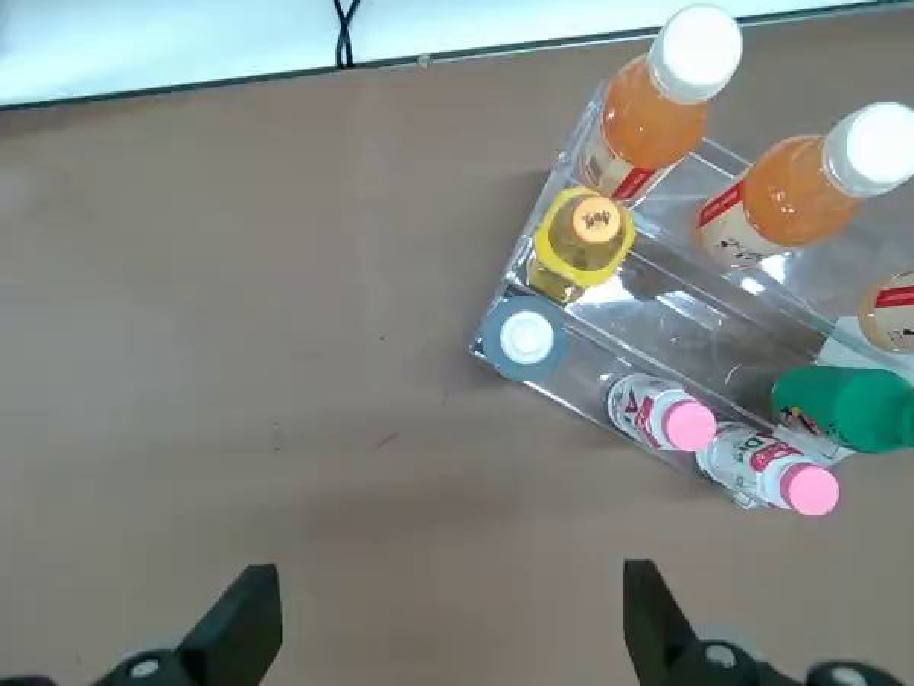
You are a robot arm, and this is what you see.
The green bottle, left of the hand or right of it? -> right
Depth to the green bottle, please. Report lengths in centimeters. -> about 42.0 centimeters
